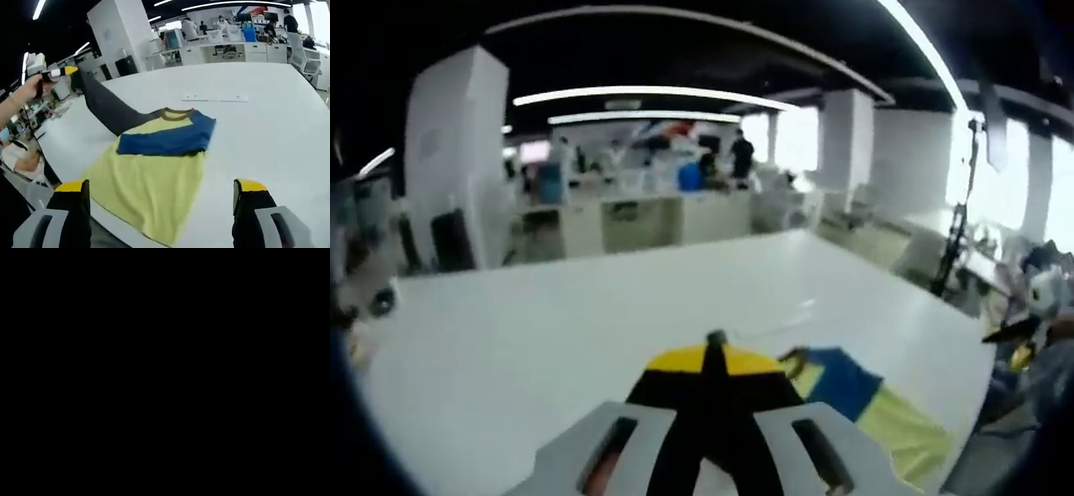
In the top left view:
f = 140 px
Prompt: From the camera's point of view, is the point at x=84, y=43 more than 300 cm away? Write 1 for yes and 0 for no.
Response: 1

Prompt: What depth does the camera see the blue sleeve at x=166, y=140 at, in cm? Round it.
Response: 43

Prompt: How far from the camera would you say the thin white strip at x=215, y=98 is, in cm? Round it.
Response: 55

Prompt: Now find how far the dark grey sleeve at x=102, y=104 is from the point at x=84, y=43. (Unit: cm) Round it.
Response: 604

Prompt: what is distance between the thin white strip at x=215, y=98 and the white pillar at x=125, y=30
(Unit: cm) Round it.
Response: 279

